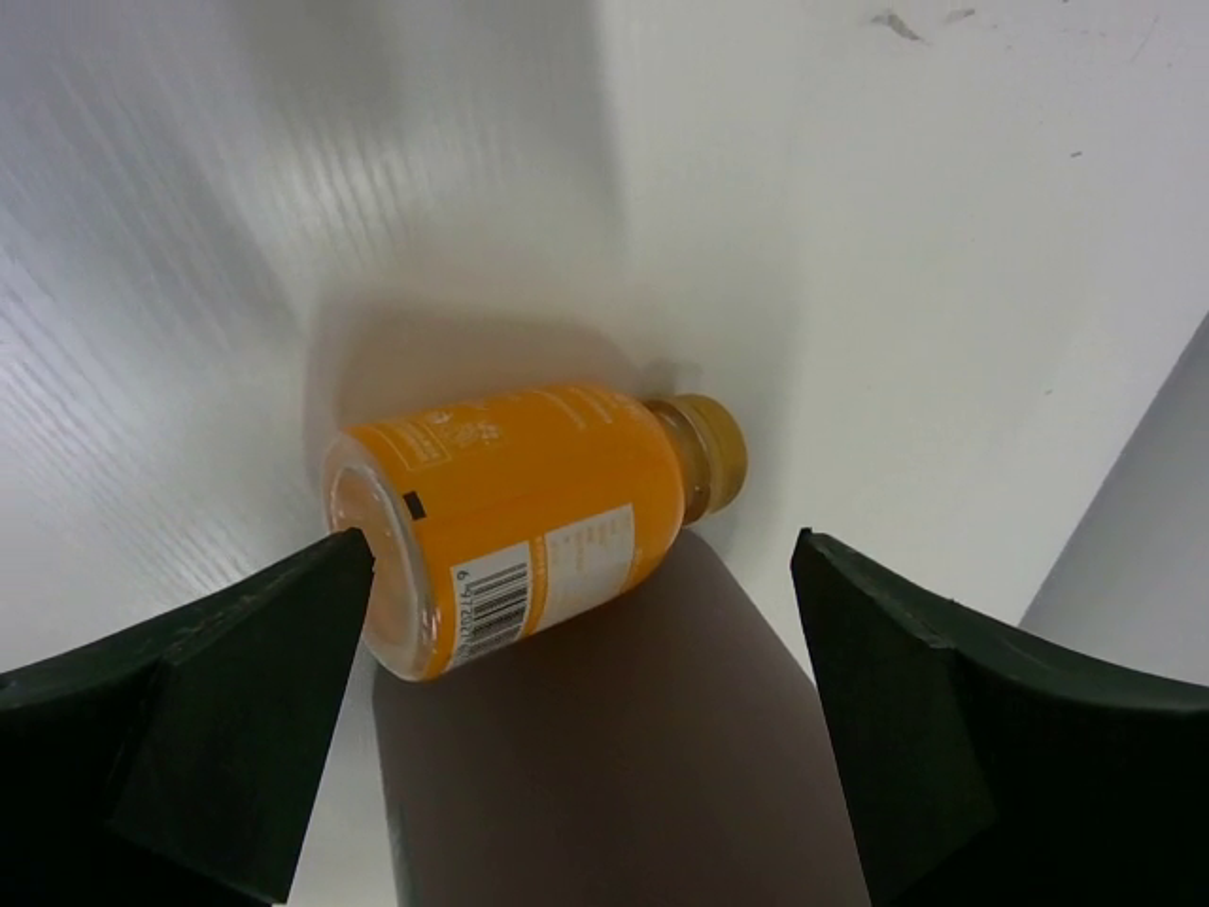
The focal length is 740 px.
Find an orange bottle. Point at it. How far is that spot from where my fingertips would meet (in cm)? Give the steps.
Where the fingertips would meet: at (578, 546), depth ≈ 14.9 cm
Orange bottle: at (510, 511), depth ≈ 16.7 cm
Forward = object depth - fingertip depth = 16.7 - 14.9 = 1.8 cm
Right of the fingertips ≈ -1.6 cm
Down from the fingertips ≈ -0.6 cm
Straight-line distance = sqrt(forward^2 + right^2 + down^2) = sqrt(1.8^2 + (-1.6)^2 + (-0.6)^2) = 2.5 cm
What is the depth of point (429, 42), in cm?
15.2
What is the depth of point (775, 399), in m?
0.276
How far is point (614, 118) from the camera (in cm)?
17.9
